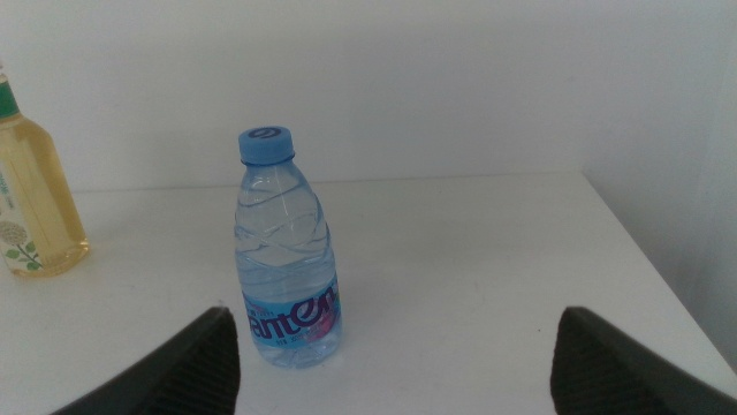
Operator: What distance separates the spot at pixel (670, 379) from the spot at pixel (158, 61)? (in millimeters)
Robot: Estimated: 620 mm.
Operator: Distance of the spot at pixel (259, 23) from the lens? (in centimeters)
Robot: 57.3 cm.
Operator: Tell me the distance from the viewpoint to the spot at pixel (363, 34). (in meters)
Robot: 0.572 m from the camera.
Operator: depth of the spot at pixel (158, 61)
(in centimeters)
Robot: 59.9 cm from the camera.
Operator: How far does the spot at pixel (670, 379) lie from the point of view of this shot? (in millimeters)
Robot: The spot at pixel (670, 379) sits about 83 mm away.
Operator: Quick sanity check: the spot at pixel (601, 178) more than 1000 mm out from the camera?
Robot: no
